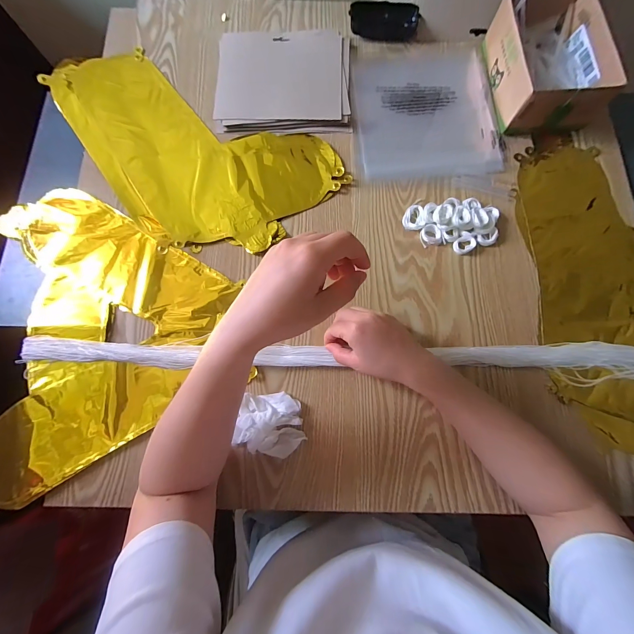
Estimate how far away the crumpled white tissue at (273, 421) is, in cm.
36.1
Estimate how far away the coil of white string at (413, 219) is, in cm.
42.6
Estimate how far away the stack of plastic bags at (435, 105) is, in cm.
47.5
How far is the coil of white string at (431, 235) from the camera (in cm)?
41.7
